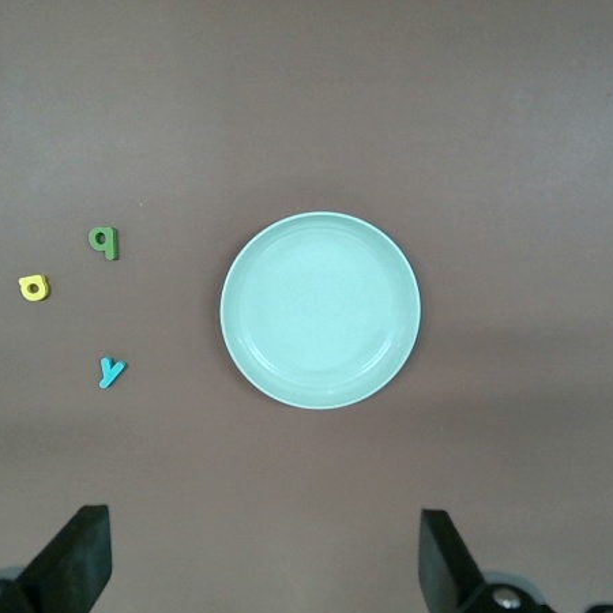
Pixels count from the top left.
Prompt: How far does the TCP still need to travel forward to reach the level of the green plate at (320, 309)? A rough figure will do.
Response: 15 in.

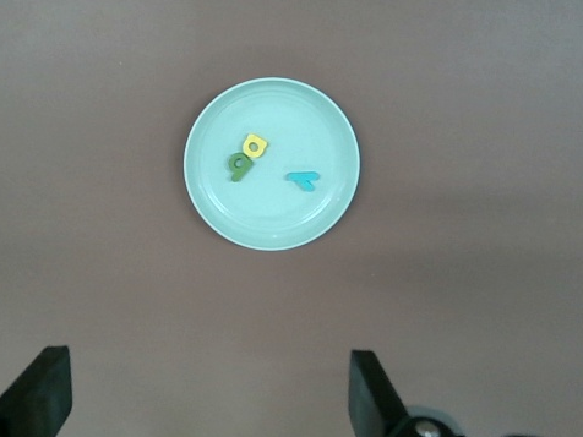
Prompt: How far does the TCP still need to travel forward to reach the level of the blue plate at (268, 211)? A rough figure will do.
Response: 16 in.

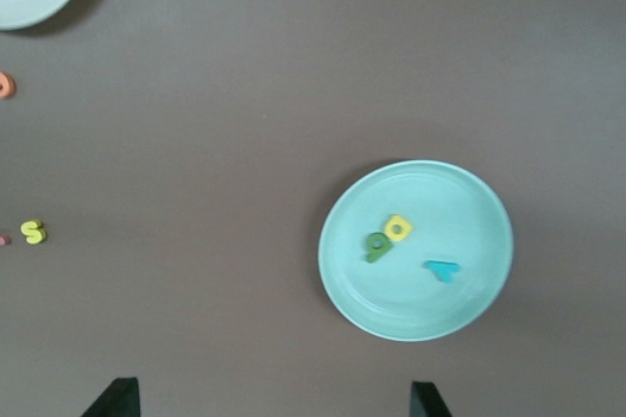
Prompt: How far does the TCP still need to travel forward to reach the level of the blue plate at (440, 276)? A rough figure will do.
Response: 13 in.

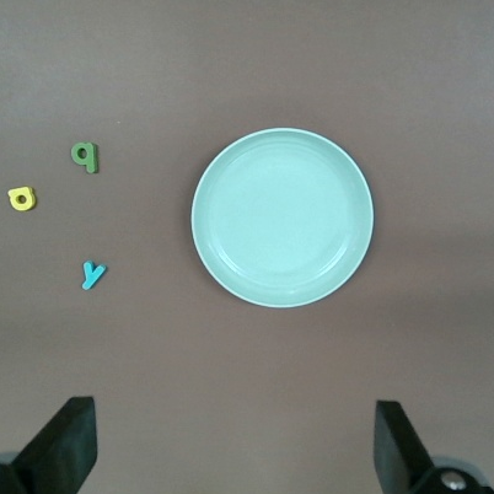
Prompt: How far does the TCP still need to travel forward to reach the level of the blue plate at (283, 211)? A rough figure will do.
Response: 15 in.

